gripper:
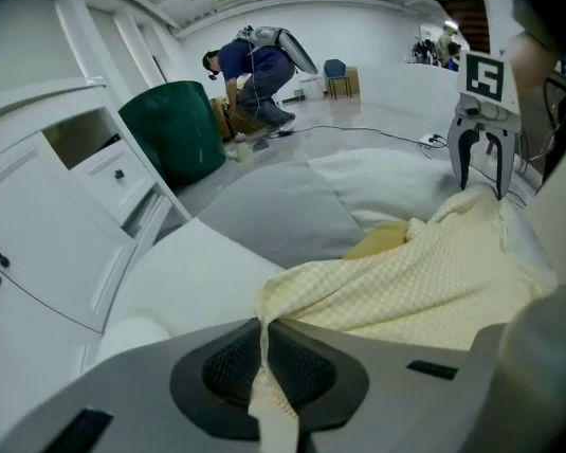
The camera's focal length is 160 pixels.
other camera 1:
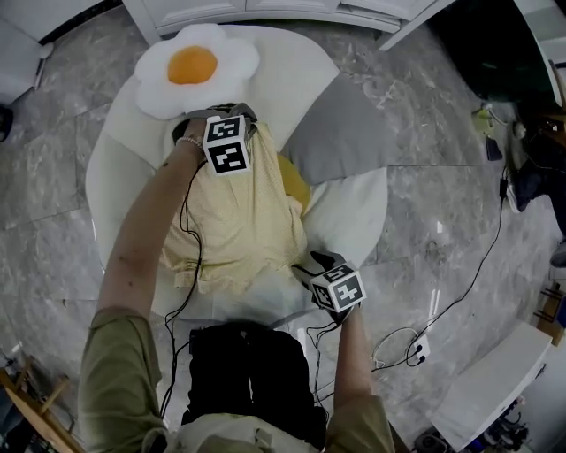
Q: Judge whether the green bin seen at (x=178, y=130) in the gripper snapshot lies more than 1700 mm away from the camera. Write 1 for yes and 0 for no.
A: 0
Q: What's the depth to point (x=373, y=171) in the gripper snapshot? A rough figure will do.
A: Around 308 mm
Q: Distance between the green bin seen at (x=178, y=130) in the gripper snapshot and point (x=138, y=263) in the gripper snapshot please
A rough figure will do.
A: Around 1002 mm
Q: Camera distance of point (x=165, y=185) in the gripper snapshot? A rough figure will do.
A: Around 613 mm
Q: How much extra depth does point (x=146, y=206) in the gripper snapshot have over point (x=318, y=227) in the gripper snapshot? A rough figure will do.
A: Around 231 mm
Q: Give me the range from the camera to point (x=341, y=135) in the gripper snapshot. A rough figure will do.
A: Around 1194 mm
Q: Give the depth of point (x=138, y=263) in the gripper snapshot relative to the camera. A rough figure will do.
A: Around 230 mm
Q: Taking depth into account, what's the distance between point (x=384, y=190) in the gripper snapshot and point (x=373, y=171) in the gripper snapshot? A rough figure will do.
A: Around 55 mm
